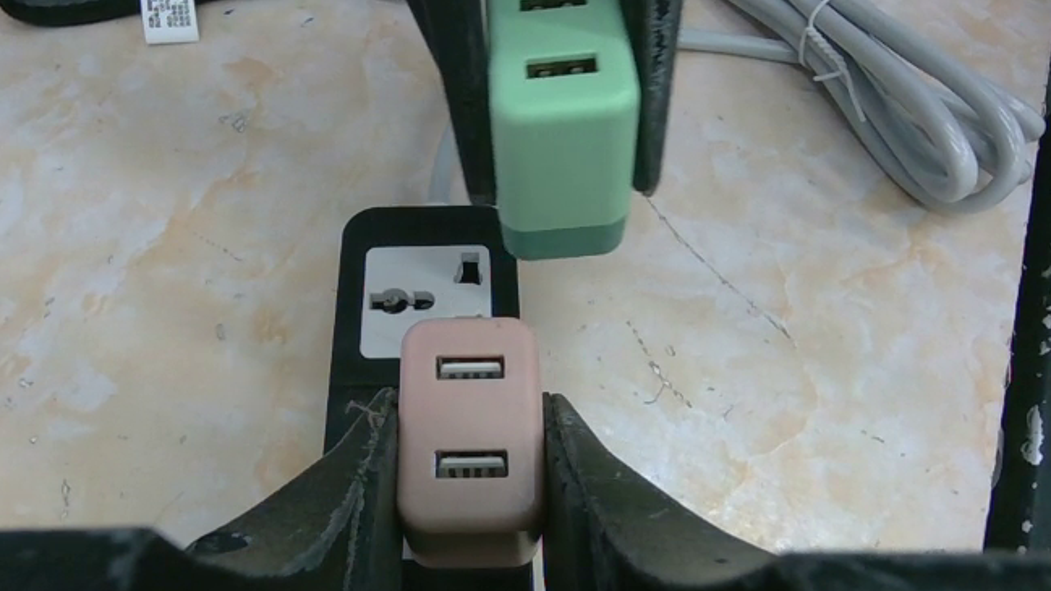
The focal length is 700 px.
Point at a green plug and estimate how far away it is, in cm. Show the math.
Pixel: (565, 78)
Opposite edges: (491, 117), (639, 106)
Apparent span = sqrt((639 - 491)^2 + (117 - 106)^2) = 148 px
True span: about 2.5 cm
Distance = focal length * true span / apparent span = 700 * 2.5 / 148 = 11.8 cm
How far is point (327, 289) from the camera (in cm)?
22.2
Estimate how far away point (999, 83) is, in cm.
26.1
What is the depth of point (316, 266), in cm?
22.6
